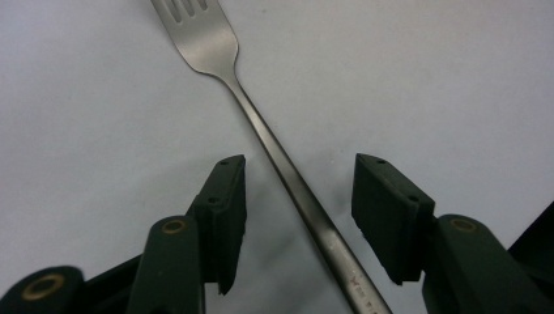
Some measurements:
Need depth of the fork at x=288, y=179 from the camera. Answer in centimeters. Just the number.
11.1
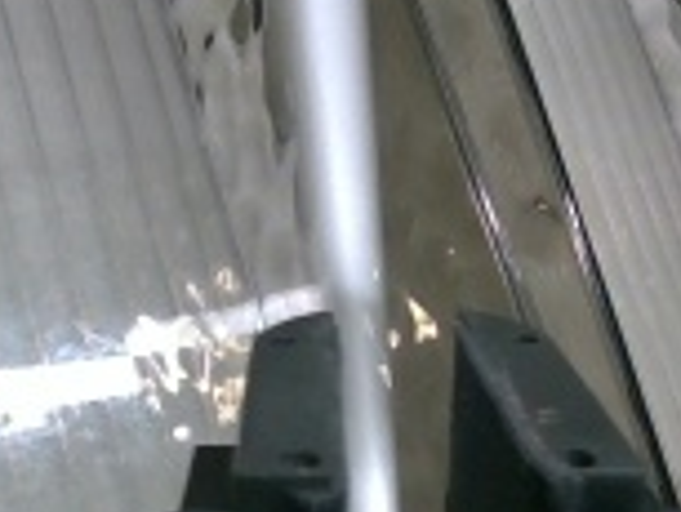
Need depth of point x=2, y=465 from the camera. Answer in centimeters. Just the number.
17.0
